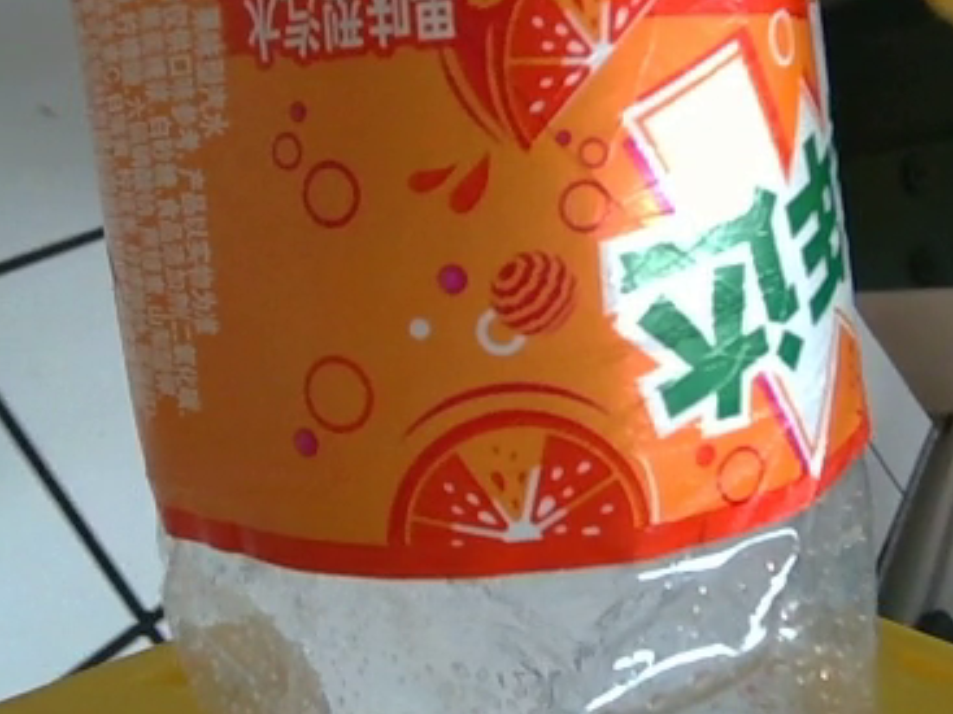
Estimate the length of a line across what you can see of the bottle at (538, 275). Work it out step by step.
Actual size ≈ 5.5 cm
Endpoints: (123, 321), (840, 242)
Apparent size = √((840 − 123)² + (321 − 242)²) = 721 px
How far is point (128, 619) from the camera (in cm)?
25.5
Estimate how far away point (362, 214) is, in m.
0.066
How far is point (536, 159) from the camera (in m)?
0.065
